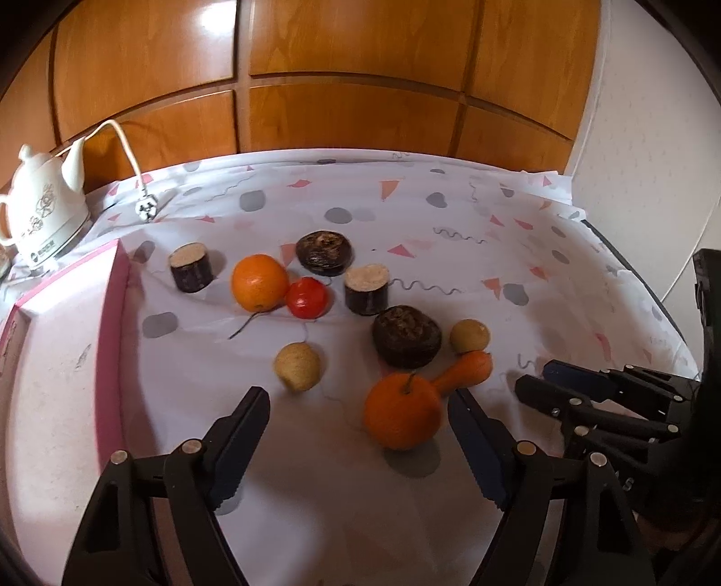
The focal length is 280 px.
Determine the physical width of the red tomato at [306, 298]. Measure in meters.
around 0.028 meters
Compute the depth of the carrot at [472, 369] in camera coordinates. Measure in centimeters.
around 15.5 centimeters
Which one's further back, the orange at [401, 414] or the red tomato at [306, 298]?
the red tomato
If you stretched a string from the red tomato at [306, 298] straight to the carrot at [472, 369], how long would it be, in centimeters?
around 11.4 centimeters
